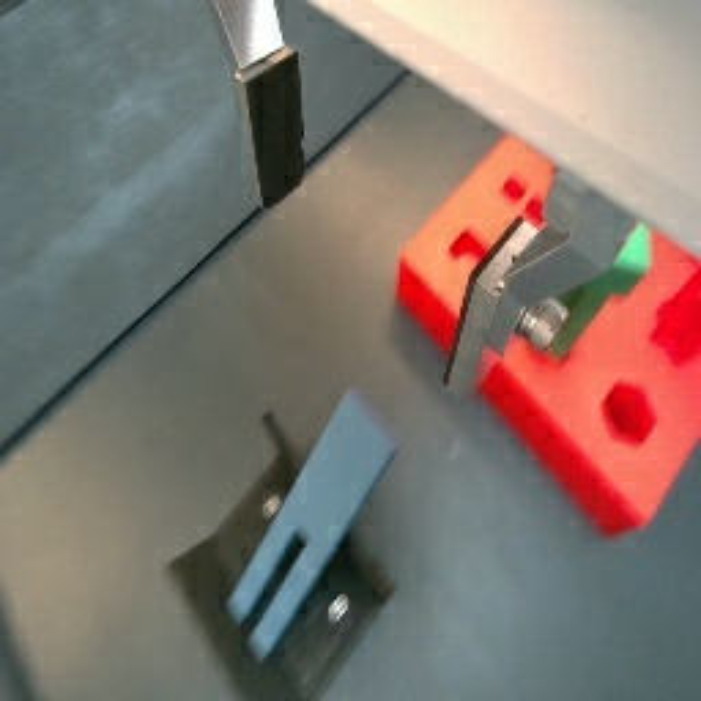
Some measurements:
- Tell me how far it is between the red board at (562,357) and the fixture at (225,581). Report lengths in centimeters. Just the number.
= 28.2
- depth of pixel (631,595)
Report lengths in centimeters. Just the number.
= 31.4
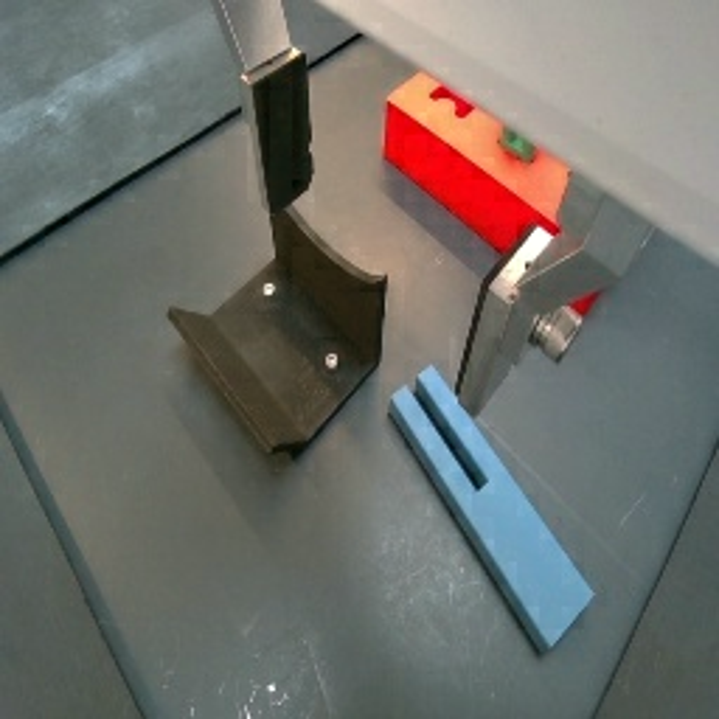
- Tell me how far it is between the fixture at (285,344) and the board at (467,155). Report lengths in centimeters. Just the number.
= 20.0
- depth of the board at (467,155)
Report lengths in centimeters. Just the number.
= 38.0
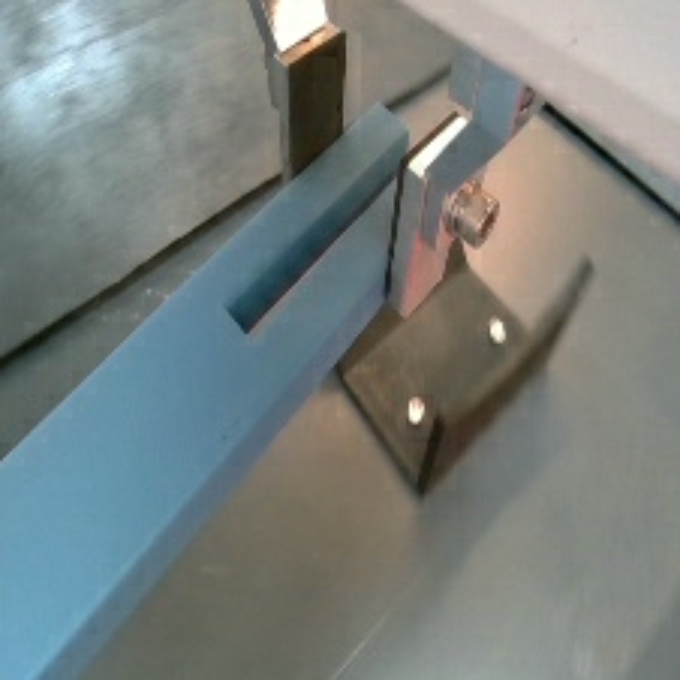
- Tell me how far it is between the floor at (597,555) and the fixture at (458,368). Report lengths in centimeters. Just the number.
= 11.2
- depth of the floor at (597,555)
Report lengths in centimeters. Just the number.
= 27.2
